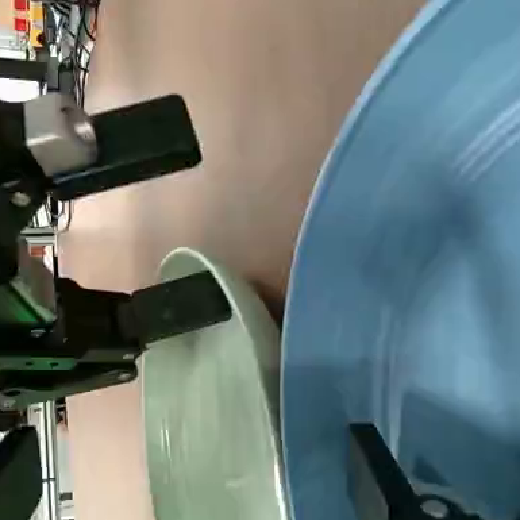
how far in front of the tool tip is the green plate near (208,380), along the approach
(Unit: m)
0.131 metres in the pointing direction.
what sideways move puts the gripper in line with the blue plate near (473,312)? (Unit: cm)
Best guess: 6.6 centimetres right.
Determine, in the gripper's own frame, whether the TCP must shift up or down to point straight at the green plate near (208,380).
It's down.
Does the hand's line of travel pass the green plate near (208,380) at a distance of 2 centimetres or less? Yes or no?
no
